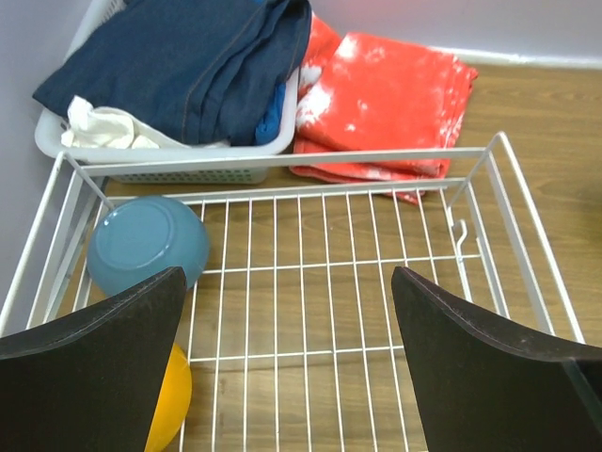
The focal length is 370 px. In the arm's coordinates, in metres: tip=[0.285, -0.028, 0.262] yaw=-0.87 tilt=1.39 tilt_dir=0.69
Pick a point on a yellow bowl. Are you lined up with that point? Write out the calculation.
Yellow bowl: at (170, 411)
Spot straight below the gripper: (293, 372)
Offset right in the image: about -0.095 m
Offset up in the image: about -0.039 m
Image right, in the arm's axes = (cos(yaw), sin(yaw)) = (cos(-0.87), sin(-0.87)) = (0.645, -0.764)
Image up, in the arm's axes = (-sin(yaw), cos(yaw)) = (0.764, 0.645)
Move = offset right * image right + offset up * image up = -0.095 * (0.645, -0.764) + (-0.039) * (0.764, 0.645) = (-0.091, 0.047) m
Target = tip + move = (0.285, -0.028) + (-0.091, 0.047) = (0.194, 0.019) m
Length of the move = sqrt((-0.091)^2 + 0.047^2) = 0.102 m
Lined up (within 0.02 m)? 0.102 >= 0.02, so no
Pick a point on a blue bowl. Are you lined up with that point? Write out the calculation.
Blue bowl: at (151, 234)
Spot straight below the gripper: (293, 372)
Offset right in the image: about -0.128 m
Offset up in the image: about 0.104 m
Image right, in the arm's axes = (cos(yaw), sin(yaw)) = (cos(-0.87), sin(-0.87)) = (0.645, -0.764)
Image up, in the arm's axes = (-sin(yaw), cos(yaw)) = (0.764, 0.645)
Move = offset right * image right + offset up * image up = -0.128 * (0.645, -0.764) + 0.104 * (0.764, 0.645) = (-0.003, 0.165) m
Target = tip + move = (0.285, -0.028) + (-0.003, 0.165) = (0.282, 0.137) m
Length of the move = sqrt((-0.003)^2 + 0.165^2) = 0.165 m
Lined up (within 0.02 m)? 0.165 >= 0.02, so no
